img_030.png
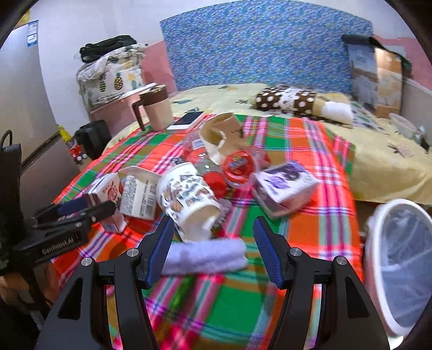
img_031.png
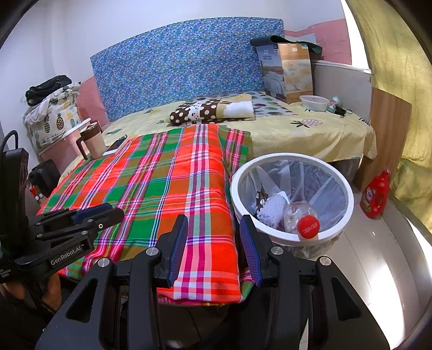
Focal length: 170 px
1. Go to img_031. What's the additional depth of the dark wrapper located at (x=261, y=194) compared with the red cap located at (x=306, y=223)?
14.0 cm
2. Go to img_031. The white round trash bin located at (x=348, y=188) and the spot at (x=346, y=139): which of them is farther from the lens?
the spot at (x=346, y=139)
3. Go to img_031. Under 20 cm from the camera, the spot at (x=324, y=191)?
nope
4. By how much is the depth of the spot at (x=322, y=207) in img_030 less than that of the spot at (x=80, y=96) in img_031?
102.0 cm
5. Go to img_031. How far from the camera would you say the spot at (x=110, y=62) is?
109.5 cm
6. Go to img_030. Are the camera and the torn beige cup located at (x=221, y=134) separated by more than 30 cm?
nope
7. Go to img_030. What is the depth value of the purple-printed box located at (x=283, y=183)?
17.8 cm
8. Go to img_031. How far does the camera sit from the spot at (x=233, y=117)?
83.1 cm
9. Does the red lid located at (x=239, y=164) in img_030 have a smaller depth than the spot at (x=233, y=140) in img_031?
yep
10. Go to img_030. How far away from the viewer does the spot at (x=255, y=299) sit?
11.8 cm
